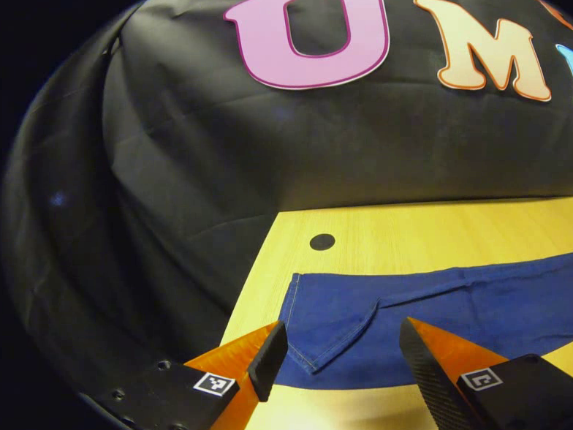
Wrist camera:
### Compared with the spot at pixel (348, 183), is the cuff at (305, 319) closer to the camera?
Yes.

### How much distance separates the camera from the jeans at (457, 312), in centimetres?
About 26.2 cm.

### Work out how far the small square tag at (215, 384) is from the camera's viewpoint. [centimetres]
About 6.6 cm.

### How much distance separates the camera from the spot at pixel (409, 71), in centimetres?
About 31.6 cm.

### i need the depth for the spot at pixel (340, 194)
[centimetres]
About 55.1 cm.

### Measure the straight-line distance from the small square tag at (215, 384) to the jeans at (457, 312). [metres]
About 0.367 m.

